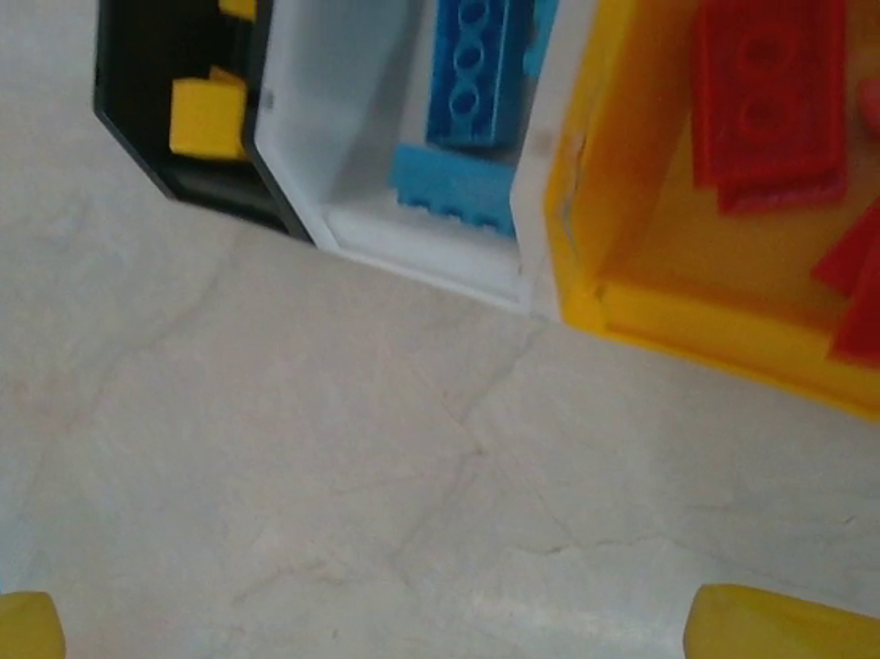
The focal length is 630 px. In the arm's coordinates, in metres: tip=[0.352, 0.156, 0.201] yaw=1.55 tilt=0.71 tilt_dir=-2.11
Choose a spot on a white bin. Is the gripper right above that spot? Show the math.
White bin: pixel (339, 144)
Spot straight below the gripper: (662, 423)
Error right in the image ~ -0.117 m
Error up in the image ~ 0.112 m
Image right, in the arm's axes = (cos(yaw), sin(yaw)) = (cos(1.55), sin(1.55)) = (0.021, 1.000)
Image up, in the arm's axes = (-sin(yaw), cos(yaw)) = (-1.000, 0.021)
Move = error right * image right + error up * image up = -0.117 * (0.021, 1.000) + 0.112 * (-1.000, 0.021) = (-0.114, -0.115) m
Goal = tip + move = (0.352, 0.156) + (-0.114, -0.115) = (0.238, 0.041) m
Distance to move = sqrt((-0.114)**2 + (-0.115)**2) = 0.162 m
Lined up (within 0.02 m)? 0.162 >= 0.02, so no
